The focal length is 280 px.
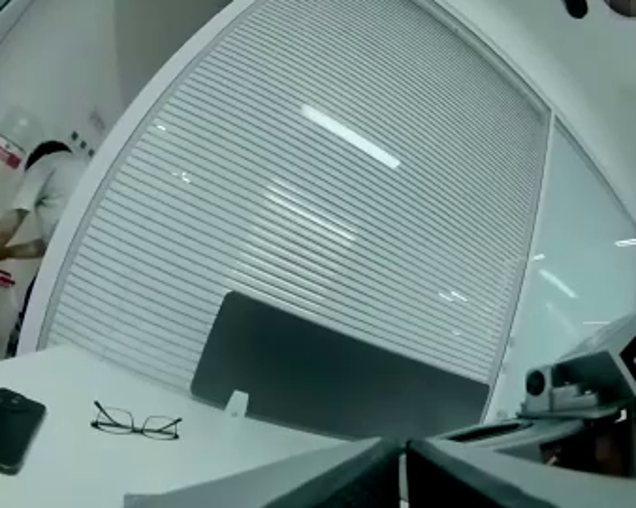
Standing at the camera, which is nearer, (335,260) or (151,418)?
(151,418)

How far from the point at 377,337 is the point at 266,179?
0.478 meters

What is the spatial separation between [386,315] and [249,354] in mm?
351

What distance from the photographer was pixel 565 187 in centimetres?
99.5

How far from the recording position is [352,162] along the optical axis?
0.758m

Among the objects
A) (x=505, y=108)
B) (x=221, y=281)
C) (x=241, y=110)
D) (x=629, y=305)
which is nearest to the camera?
(x=221, y=281)

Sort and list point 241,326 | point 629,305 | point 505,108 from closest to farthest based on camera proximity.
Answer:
point 241,326 → point 505,108 → point 629,305

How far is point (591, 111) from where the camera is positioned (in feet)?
3.823

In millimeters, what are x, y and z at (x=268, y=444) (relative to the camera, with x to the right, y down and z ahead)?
(-110, 346, 469)

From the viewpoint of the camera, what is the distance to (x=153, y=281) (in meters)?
0.618

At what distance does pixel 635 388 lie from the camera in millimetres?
71

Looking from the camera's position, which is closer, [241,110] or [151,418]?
[151,418]

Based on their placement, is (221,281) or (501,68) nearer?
(221,281)

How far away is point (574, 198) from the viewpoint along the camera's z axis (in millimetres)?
1005

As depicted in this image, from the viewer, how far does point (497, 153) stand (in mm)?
901

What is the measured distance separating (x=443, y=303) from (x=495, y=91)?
0.940 m

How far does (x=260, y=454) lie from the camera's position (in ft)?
1.388

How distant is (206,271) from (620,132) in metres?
2.464

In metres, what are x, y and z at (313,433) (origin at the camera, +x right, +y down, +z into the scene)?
(-0.029, 0.402, 0.577)

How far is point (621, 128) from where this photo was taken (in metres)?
1.190

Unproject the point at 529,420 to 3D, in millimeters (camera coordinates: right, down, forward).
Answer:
(130, 106, 127)

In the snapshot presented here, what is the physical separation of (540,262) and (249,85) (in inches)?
45.01

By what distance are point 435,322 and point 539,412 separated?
0.645 m
